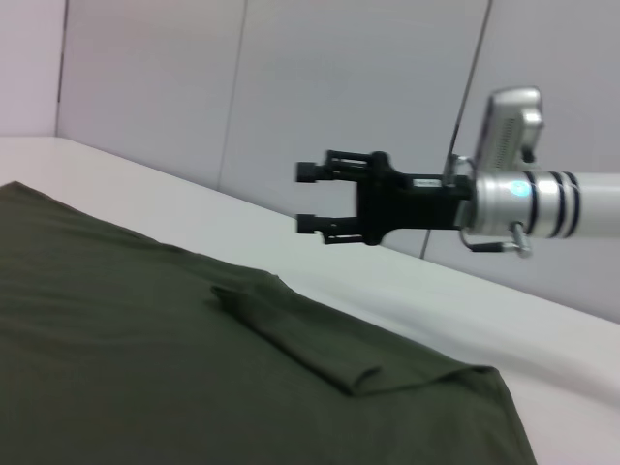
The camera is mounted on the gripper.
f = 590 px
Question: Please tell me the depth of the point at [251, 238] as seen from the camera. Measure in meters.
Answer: 0.792 meters

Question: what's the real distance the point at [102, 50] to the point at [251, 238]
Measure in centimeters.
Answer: 52.9 centimeters

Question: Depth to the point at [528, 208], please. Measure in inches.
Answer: 18.7 inches

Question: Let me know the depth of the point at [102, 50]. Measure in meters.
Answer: 1.074 meters

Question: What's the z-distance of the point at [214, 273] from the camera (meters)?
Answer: 0.630 meters

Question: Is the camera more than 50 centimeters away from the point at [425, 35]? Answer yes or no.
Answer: yes

